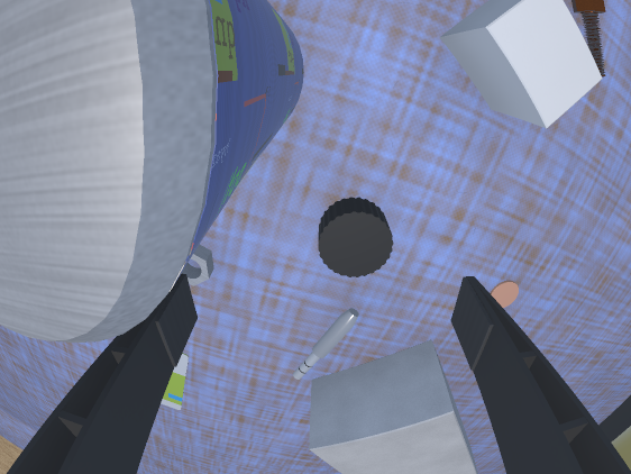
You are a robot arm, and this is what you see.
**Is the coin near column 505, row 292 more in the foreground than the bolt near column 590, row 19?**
No.

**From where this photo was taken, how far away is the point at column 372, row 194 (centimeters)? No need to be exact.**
15 centimeters, roughly.

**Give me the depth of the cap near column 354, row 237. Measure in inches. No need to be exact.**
Roughly 6 inches.

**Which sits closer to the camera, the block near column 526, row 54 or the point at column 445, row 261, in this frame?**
The block near column 526, row 54 is nearer the lens.

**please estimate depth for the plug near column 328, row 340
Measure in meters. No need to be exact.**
About 0.19 meters.

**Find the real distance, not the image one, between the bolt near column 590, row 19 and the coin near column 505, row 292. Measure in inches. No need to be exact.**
Straight line: 6 inches.

